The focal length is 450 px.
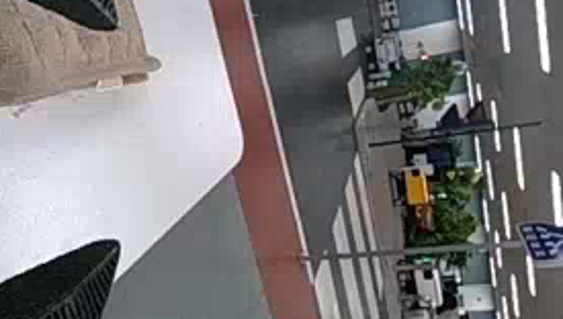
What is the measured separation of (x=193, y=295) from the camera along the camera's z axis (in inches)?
86.30

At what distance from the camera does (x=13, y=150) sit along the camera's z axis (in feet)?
0.905

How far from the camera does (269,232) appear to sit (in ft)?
10.358

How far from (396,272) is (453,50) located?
8448 mm

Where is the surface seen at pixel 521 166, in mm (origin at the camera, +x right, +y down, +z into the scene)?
(4490, 132, 8212)

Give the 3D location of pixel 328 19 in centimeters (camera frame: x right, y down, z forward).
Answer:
(65.6, -195.0, 605.6)

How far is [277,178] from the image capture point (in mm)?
3419

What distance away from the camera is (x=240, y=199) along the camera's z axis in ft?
9.177

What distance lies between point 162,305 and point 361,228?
4.403 meters

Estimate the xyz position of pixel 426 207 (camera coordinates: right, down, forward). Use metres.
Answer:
(3.426, 1.125, 10.463)

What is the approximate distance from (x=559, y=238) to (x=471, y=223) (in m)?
8.612

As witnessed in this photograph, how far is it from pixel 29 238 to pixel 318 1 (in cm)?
576.9

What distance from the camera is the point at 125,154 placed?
375mm

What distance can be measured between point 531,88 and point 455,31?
734.6 cm

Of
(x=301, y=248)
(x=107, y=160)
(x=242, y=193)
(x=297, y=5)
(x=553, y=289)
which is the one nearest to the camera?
(x=107, y=160)

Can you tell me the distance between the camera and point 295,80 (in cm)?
415.8

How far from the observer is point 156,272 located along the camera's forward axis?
1948mm

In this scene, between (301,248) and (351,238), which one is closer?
(301,248)

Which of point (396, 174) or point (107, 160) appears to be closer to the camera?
point (107, 160)

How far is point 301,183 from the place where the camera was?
3912 mm

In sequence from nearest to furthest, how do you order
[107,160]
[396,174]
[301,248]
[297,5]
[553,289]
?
[107,160], [301,248], [297,5], [553,289], [396,174]

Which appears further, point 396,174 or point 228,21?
point 396,174

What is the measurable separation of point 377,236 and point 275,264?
4313mm
